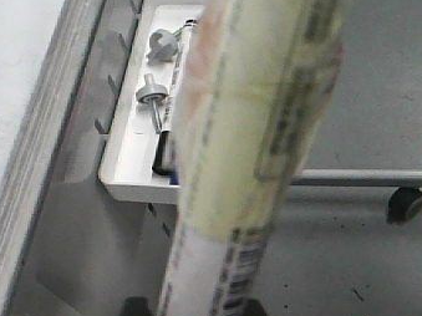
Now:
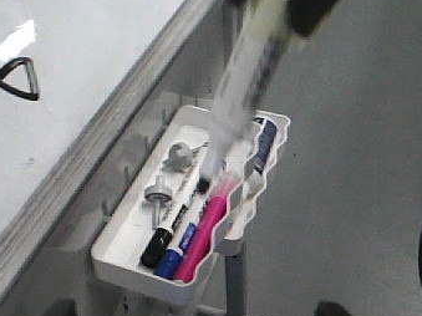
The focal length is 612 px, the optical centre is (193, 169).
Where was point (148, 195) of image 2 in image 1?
[142, 98]
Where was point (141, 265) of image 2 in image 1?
[155, 176]
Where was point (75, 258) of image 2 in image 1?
[84, 187]
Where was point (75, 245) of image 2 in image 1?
[80, 175]
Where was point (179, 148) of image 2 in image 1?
[160, 37]
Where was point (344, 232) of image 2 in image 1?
[354, 56]
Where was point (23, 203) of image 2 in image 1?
[2, 173]
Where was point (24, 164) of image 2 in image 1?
out of view
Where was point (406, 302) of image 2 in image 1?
out of view
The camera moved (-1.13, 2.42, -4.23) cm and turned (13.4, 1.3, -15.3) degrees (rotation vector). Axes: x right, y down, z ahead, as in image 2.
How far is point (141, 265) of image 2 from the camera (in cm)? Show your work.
In image 1: (155, 176)
Lens distortion: small
Corrected for the turn = (155, 176) rotated by (-13.4, -1.3, 15.3) degrees = (120, 308)
Disparity in y = 308 - 265 = 43 px
Pixels from centre = 308 - 169 = 139 px
Depth = (focal length · move down - pixels from centre · move ahead) / disparity = (612 · 2.42 - 139 · (-4.23)) / 43 = (1481.04 - (-587.97)) / 43 = 2069.01 / 43 = 48.1 cm
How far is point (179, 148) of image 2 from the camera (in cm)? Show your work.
In image 1: (160, 37)
Lens distortion: small
Corrected for the turn = (160, 37) rotated by (-13.4, -1.3, 15.3) degrees = (164, 175)
Disparity in y = 175 - 148 = 27 px
Pixels from centre = 175 - 169 = 6 px
Depth = (focal length · move down - pixels from centre · move ahead) / disparity = (612 · 2.42 - 6 · (-4.23)) / 27 = (1481.04 - (-25.38)) / 27 = 1506.42 / 27 = 55.8 cm
